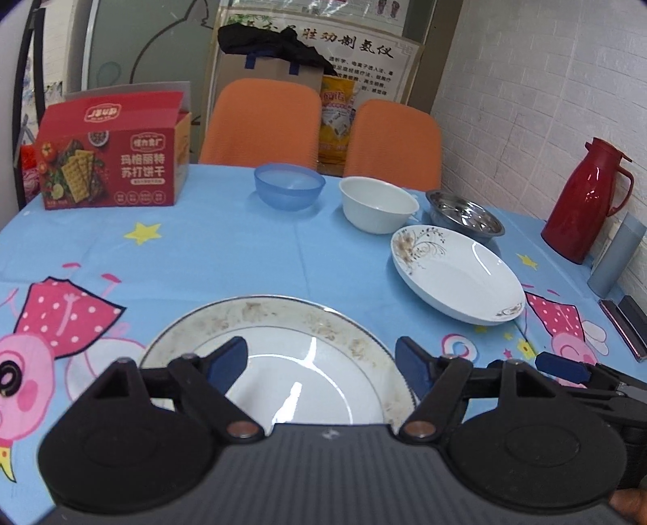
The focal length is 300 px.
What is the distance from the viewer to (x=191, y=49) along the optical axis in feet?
3.293

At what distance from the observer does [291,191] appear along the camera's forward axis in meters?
0.372

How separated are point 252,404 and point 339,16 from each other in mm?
1491

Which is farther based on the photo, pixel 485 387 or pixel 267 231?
pixel 267 231

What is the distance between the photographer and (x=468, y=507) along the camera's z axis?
1.40 inches

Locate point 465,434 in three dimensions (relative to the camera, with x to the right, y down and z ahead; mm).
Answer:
(29, 37, 55)

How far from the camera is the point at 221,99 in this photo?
798 mm

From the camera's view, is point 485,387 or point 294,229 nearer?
point 485,387

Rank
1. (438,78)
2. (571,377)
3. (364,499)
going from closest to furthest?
(364,499) < (571,377) < (438,78)

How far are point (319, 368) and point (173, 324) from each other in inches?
4.19

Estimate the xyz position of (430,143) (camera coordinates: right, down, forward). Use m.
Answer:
(0.358, -0.466, 1.009)

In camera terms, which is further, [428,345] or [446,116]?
[446,116]

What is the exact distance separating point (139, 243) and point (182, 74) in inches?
50.74

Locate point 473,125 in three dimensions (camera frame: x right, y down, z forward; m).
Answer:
(0.568, -0.583, 1.033)

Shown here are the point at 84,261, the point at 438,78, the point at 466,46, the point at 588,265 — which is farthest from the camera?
the point at 438,78

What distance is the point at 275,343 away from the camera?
210mm

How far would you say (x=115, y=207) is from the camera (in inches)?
13.04

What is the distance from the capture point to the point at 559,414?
0.176ft

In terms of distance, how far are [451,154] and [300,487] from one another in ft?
4.522

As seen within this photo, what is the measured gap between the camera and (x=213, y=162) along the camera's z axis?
0.855m

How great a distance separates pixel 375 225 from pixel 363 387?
0.239 meters

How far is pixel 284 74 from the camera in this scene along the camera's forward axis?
3.306ft

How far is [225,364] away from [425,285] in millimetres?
269
